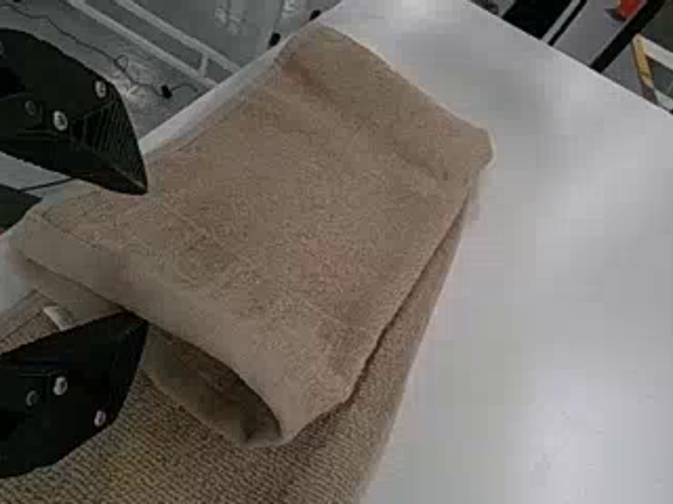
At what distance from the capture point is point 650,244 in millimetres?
420

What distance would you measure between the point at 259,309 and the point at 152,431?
7.0cm

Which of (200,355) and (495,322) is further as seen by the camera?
(495,322)

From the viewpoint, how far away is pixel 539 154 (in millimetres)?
451

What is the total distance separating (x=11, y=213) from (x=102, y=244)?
65.4cm

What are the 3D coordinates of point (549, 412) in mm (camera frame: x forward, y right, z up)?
(262, 119, -90)

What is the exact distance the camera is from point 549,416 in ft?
0.85

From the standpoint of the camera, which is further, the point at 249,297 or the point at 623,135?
the point at 623,135

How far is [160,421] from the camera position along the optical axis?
0.587 ft

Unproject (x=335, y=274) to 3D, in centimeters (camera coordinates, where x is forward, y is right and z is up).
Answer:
(25.0, -0.1, -1.2)

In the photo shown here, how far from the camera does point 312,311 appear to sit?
0.23 metres

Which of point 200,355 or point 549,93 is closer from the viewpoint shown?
point 200,355

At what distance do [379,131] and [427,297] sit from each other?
134mm

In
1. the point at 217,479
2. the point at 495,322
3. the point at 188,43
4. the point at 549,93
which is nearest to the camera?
the point at 217,479

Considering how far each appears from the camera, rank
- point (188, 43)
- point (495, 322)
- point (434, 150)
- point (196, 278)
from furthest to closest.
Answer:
1. point (188, 43)
2. point (434, 150)
3. point (495, 322)
4. point (196, 278)

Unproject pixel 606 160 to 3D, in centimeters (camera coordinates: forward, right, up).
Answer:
(49.6, 28.4, 9.7)

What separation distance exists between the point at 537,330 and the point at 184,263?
0.727 feet

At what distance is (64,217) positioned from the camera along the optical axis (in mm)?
211

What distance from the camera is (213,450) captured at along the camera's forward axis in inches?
7.09

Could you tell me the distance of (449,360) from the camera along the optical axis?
0.845 feet

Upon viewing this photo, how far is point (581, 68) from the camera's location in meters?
0.66

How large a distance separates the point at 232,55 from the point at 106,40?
546mm

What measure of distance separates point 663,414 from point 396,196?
0.21 meters
